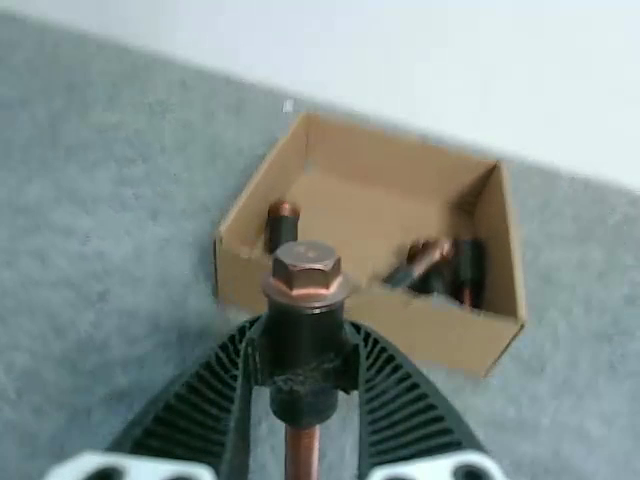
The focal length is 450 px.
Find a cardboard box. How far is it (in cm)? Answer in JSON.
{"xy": [374, 190], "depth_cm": 35.8}
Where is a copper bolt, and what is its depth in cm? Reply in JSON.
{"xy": [301, 442], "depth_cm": 11.8}
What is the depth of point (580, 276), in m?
0.321
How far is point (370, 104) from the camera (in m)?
0.460
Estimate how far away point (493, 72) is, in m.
0.408
